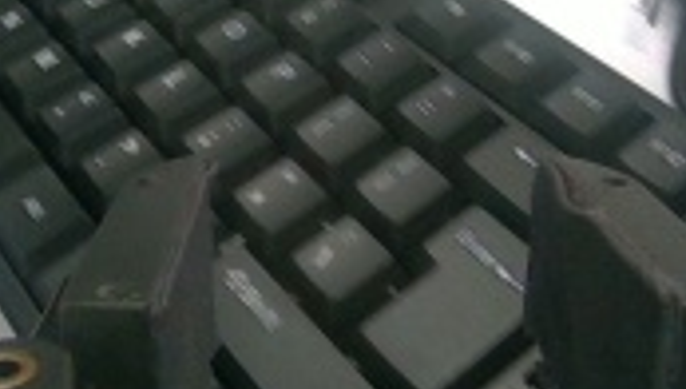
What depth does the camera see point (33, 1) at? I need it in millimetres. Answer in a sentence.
I'd estimate 214 mm.

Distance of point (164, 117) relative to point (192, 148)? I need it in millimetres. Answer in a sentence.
I get 10 mm.

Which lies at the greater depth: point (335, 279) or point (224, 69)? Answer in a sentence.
That would be point (224, 69).

